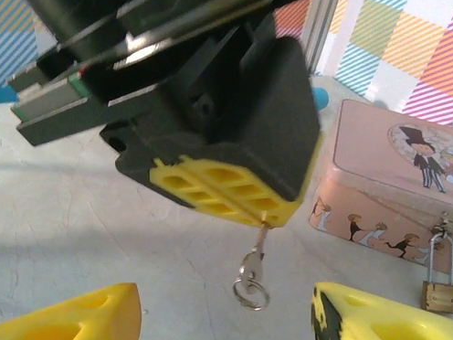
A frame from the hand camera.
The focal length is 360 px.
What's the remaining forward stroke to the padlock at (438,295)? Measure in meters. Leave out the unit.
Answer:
0.177
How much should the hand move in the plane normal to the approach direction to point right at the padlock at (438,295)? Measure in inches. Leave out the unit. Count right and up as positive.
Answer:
(7.9, -7.1)
